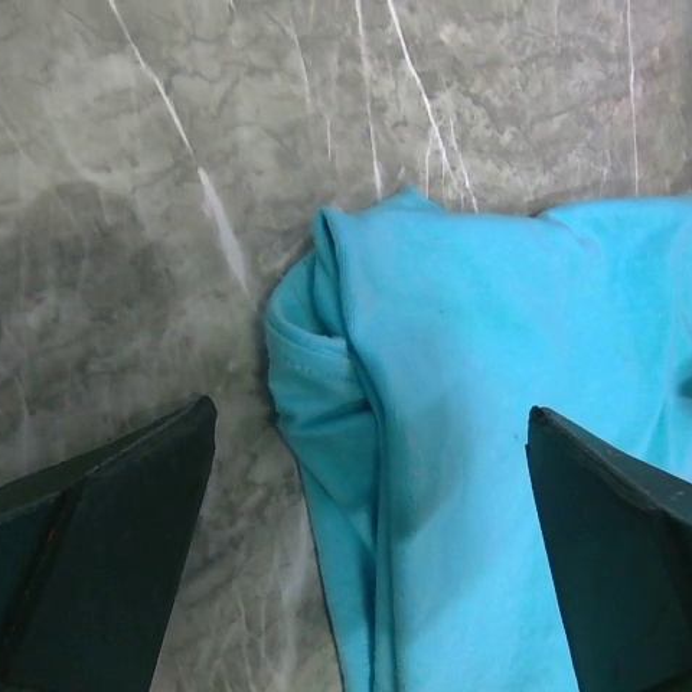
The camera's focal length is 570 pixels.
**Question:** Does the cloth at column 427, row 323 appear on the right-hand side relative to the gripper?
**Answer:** yes

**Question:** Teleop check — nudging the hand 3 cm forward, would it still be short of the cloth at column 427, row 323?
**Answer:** yes

